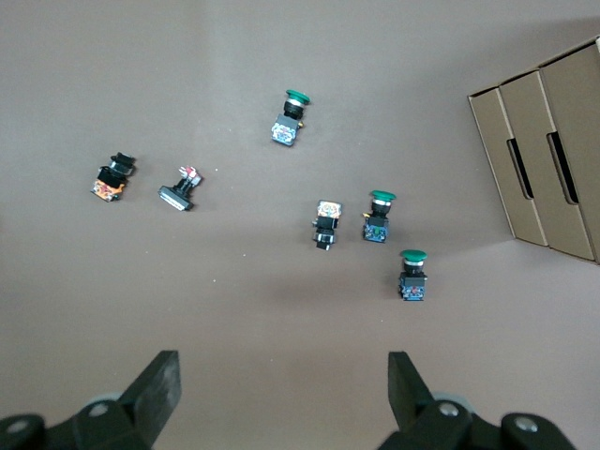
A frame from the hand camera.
Give me the depth of the surface at column 78, row 184. (in cm) Leave out the unit.
Answer: 58.7
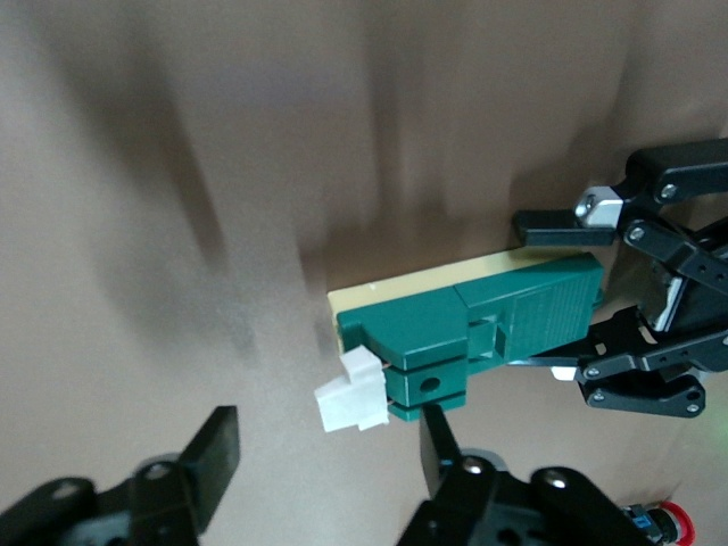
Give me the depth of the surface at column 411, row 22. (in cm) Leave out the unit.
Answer: 14.6
